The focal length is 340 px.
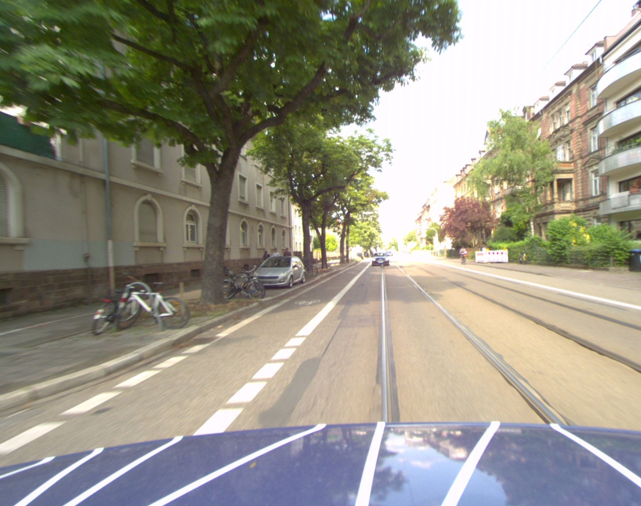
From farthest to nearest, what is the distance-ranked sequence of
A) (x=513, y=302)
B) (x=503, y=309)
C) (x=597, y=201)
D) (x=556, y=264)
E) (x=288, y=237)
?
(x=288, y=237) → (x=597, y=201) → (x=556, y=264) → (x=513, y=302) → (x=503, y=309)

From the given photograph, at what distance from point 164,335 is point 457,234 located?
4154cm

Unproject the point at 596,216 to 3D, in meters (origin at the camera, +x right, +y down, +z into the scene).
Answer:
(22.14, -2.90, 23.47)

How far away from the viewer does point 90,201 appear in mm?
11990

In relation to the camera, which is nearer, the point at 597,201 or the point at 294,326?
the point at 294,326

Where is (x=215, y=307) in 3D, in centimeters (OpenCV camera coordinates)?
(-278, 153, 1012)

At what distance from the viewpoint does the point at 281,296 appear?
13.8 m

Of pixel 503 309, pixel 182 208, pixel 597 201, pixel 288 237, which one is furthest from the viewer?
pixel 288 237

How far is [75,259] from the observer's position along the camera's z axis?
1148cm

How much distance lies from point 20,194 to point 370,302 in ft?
31.2

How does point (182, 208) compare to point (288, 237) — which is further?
point (288, 237)

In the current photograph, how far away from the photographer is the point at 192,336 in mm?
7528

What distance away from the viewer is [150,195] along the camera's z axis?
14.7 m

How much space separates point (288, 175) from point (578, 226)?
18095 mm

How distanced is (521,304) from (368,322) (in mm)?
4322

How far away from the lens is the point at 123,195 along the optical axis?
13.3 metres

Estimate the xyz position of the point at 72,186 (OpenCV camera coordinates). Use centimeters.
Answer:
(-704, -194, 1147)

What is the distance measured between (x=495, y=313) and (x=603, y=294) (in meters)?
5.14

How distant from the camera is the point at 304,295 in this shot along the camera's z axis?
45.6 feet

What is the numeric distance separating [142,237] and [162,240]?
933 millimetres

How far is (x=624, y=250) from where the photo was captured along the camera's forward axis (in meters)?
13.9

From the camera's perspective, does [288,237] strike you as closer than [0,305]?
No

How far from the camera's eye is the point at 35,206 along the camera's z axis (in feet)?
34.0
